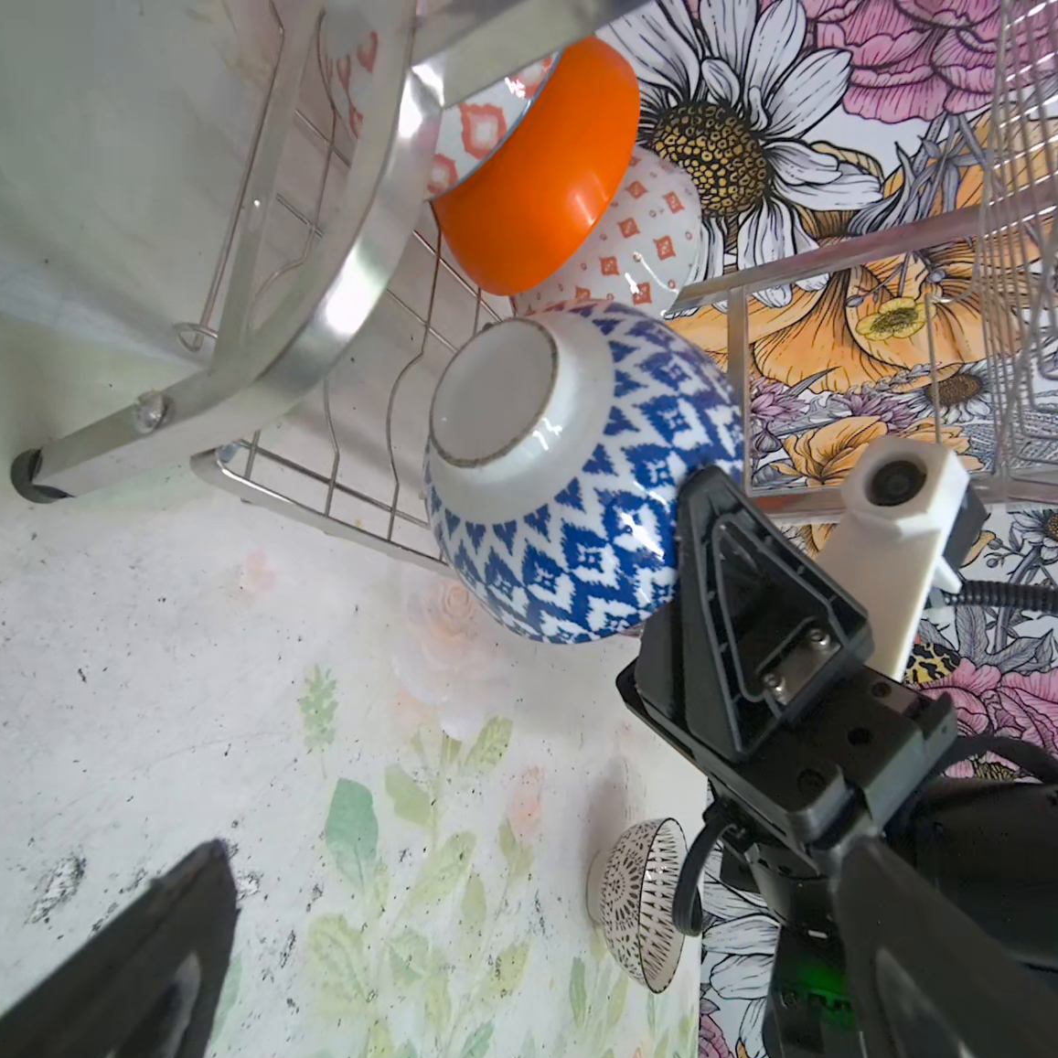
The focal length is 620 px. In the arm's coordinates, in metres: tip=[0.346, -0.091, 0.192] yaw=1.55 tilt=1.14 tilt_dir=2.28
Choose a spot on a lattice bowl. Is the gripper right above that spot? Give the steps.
Lattice bowl: at (635, 903)
Spot straight below the gripper: (14, 770)
Gap right in the image ≈ 0.360 m
Gap up in the image ≈ -0.134 m
Image right, in the arm's axes = (cos(yaw), sin(yaw)) = (cos(1.55), sin(1.55)) = (0.021, 1.000)
Image up, in the arm's axes = (-sin(yaw), cos(yaw)) = (-1.000, 0.021)
Move = gap right × image right + gap up × image up = 0.360 × (0.021, 1.000) + (-0.134) × (-1.000, 0.021) = (0.142, 0.357) m
Goal = tip + move = (0.346, -0.091) + (0.142, 0.357) = (0.488, 0.266) m
Length of the move = √(0.142² + 0.357²) = 0.384 m
Lined up (within 0.02 m)? 0.384 ≥ 0.02, so no
